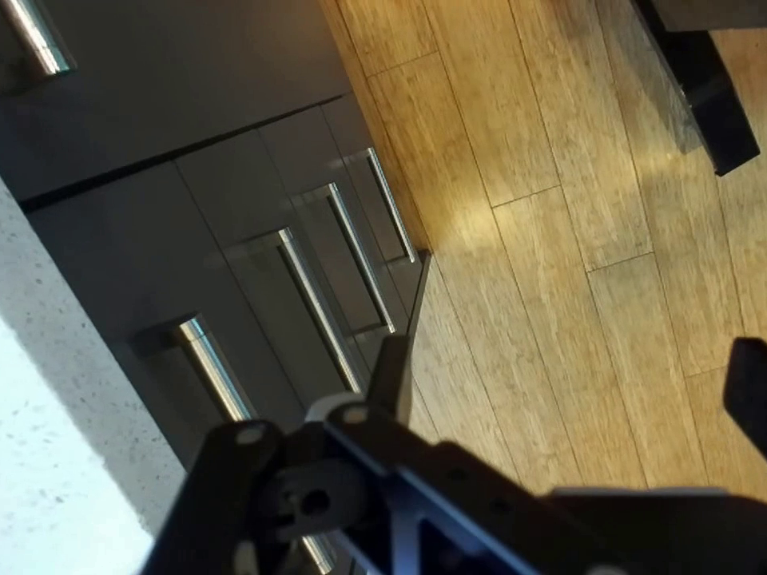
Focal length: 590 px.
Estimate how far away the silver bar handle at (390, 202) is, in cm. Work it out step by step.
Physical size ≈ 17.2 cm
Edges: (368, 148), (414, 262)
Apparent size = √((414 − 368)² + (262 − 148)²) = 123 px
Distance from the camera = focal length × physical size ÷ apparent size = 590 × 17.2 ÷ 123 = 82.5 cm
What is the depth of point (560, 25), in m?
0.999
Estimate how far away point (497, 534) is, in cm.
7.7
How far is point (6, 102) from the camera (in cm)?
25.6
